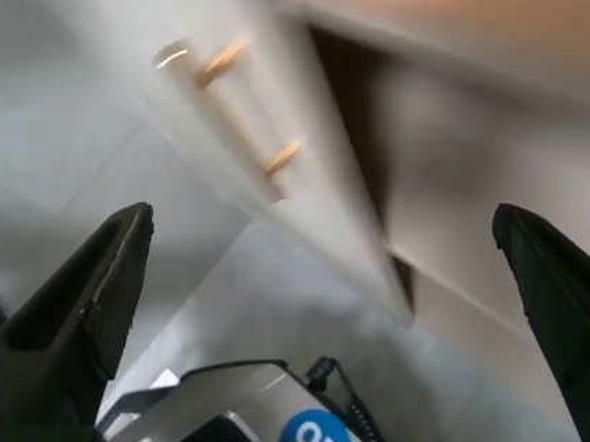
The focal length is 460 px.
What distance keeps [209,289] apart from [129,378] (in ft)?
0.86

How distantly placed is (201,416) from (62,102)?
469mm

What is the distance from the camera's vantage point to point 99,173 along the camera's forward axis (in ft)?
2.23

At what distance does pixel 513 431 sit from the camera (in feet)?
2.26

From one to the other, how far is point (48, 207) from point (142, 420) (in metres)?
0.34

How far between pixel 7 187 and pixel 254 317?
1.622 ft

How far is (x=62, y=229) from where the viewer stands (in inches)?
26.79

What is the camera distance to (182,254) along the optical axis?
88.2cm

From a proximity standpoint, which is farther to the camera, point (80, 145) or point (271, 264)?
point (271, 264)

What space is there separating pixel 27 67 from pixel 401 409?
746 millimetres

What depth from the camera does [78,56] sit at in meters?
0.58

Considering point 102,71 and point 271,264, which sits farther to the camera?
point 271,264

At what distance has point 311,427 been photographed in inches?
22.37

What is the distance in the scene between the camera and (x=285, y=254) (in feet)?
3.05

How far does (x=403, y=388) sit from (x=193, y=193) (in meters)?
0.51

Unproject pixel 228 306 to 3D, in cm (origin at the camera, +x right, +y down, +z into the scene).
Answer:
(-14.2, 17.8, 93.8)

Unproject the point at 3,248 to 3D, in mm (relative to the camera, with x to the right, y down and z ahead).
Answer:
(-415, 40, 631)

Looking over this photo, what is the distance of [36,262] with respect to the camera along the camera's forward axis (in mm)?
675

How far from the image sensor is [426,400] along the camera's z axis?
747 mm

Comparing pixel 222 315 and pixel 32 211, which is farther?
pixel 222 315

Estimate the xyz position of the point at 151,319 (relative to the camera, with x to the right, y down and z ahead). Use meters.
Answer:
(-0.295, 0.202, 0.913)
